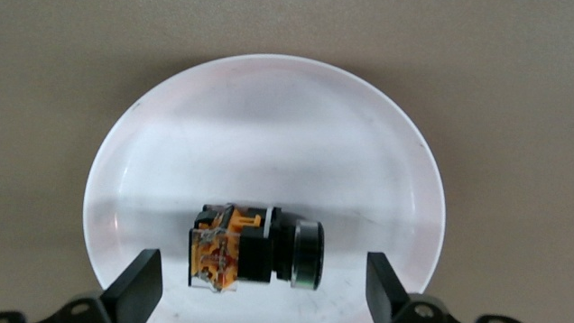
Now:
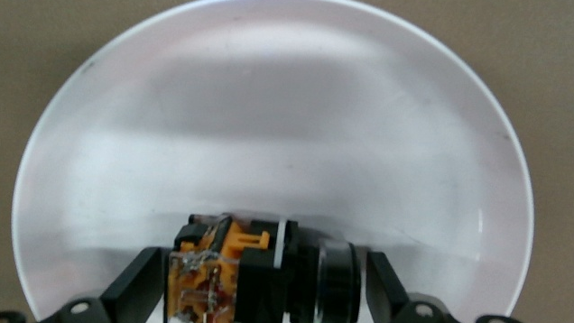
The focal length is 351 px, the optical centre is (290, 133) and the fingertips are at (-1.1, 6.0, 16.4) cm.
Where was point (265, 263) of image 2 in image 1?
[258, 235]
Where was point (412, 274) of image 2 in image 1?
[368, 243]
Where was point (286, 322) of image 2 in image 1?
[273, 277]
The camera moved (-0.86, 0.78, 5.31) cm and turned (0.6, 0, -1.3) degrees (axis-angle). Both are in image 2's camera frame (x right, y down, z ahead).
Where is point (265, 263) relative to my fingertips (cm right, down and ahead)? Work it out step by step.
Match in image 1: (258, 235)
Lens distortion: small
Corrected for the turn = (258, 235) rotated by (-0.6, 0, 1.3) degrees = (256, 238)
Parallax in y = 238 - 263 = -25 px
Pixels from centre = 238 - 133 = 105 px
Depth = (focal length * move down - pixels from centre * move ahead) / parallax = (351 * 0.78 - 105 * 5.31) / (-25) = (273.78 - 557.55) / (-25) = -283.77 / (-25) = 11.4 cm
Right of the camera = (x - centre x) * depth / focal length = (265 - 290) * 11.4 / 351 = -0.8 cm
Down from the camera = (y - centre y) * depth / focal length = (263 - 133) * 11.4 / 351 = 4.2 cm
Offset = (right, down, depth) - fingertips = (-0.8, 4.2, 11.4) - (-1.1, 6.0, 16.4) = (0.3, -1.8, -5.0) cm
Would the fingertips close on that exact spot? no
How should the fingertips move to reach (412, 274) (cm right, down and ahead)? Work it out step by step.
Match in image 1: (368, 243)
Lens distortion: small
Corrected for the turn = (368, 243) rotated by (-0.6, 0, 1.3) degrees = (366, 249)
Parallax in x = 366 - 412 = -46 px
Pixels from centre = 366 - 290 = 76 px
Depth = (focal length * move right - pixels from centre * move ahead) / parallax = (351 * (-0.86) - 76 * 5.31) / (-46) = (-301.86 - 403.56) / (-46) = -705.42 / (-46) = 15.3 cm
Right of the camera = (x - centre x) * depth / focal length = (412 - 290) * 15.3 / 351 = 5.3 cm
Down from the camera = (y - centre y) * depth / focal length = (274 - 133) * 15.3 / 351 = 6.1 cm
Offset = (right, down, depth) - fingertips = (5.3, 6.1, 15.3) - (-1.1, 6.0, 16.4) = (6.4, 0.1, -1.1) cm
Would the fingertips close on that exact spot? no
